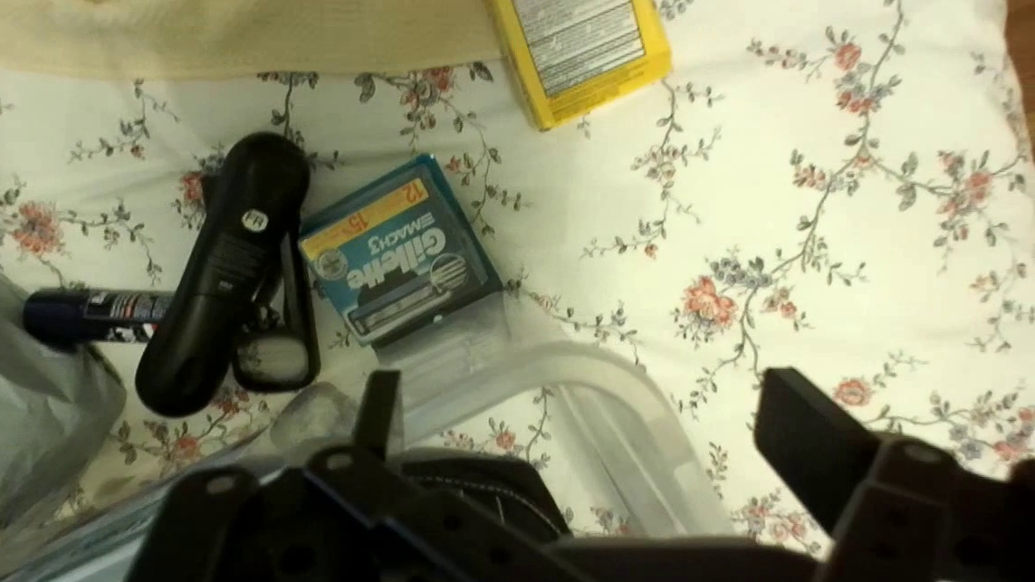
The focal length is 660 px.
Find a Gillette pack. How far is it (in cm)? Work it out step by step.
Pixel: (393, 255)
Edge pixels: (321, 297), (466, 219)
Apparent size = sqrt((466 - 321)^2 + (297 - 219)^2) = 165 px
Real size: about 10.5 cm
Distance = focal length * real size / apparent size = 660 * 10.5 / 165 = 42.0 cm
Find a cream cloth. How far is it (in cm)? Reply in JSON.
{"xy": [194, 29], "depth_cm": 38.8}
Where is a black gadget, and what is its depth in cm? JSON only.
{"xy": [225, 269], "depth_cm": 41.0}
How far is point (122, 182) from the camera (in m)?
0.439
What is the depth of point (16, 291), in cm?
46.7
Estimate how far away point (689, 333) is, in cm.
44.2
